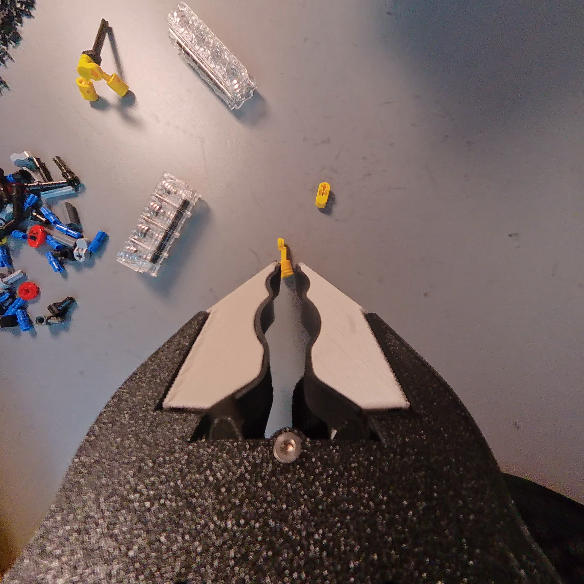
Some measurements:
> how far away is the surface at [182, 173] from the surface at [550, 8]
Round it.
Around 27 centimetres
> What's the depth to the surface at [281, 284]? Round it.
Around 17 centimetres
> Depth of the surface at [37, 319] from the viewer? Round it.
Around 17 centimetres
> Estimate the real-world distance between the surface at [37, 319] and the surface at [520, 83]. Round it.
Around 36 centimetres
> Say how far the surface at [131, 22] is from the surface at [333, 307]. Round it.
Around 26 centimetres
